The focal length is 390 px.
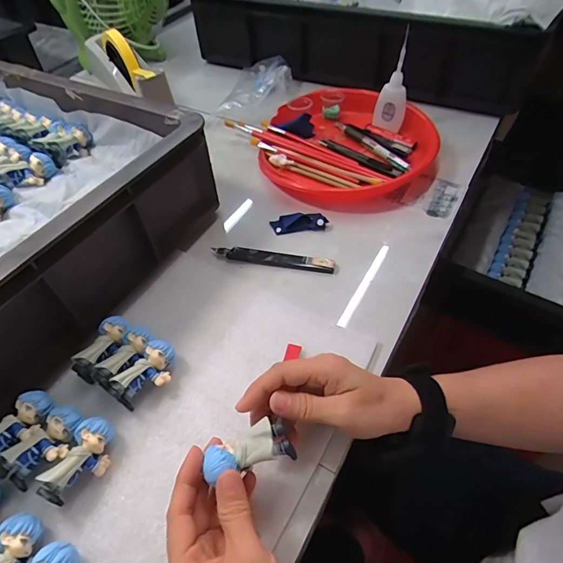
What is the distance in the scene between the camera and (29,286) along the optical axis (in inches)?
11.96

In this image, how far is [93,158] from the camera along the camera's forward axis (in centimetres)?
49.2

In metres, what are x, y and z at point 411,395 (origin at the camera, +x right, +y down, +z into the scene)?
(0.100, 0.088, 0.299)

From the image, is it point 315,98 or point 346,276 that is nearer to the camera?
point 346,276

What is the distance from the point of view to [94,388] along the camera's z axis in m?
0.35

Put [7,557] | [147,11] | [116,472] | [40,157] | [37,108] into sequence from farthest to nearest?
[147,11] > [37,108] > [40,157] > [116,472] > [7,557]

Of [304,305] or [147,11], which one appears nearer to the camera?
[304,305]

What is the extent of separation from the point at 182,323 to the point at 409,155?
380 millimetres

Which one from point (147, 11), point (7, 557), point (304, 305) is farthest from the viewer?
point (147, 11)

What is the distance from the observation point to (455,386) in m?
0.31

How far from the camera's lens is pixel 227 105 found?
2.093 feet

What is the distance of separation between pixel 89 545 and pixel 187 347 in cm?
16.5

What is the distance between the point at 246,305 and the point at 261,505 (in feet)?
0.60

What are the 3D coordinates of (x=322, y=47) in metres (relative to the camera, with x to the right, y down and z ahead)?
(0.070, -0.403, 0.671)

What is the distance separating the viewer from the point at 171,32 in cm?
84.1

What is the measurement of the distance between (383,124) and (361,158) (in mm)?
80

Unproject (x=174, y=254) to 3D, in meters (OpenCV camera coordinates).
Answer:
(-0.125, -0.032, 0.456)

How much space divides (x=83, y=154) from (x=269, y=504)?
1.503 ft

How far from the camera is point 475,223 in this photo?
0.75 metres

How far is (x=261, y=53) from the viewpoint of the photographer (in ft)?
2.46

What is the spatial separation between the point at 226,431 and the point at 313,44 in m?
0.65

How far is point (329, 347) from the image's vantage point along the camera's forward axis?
0.37 metres

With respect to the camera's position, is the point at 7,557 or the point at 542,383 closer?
the point at 7,557
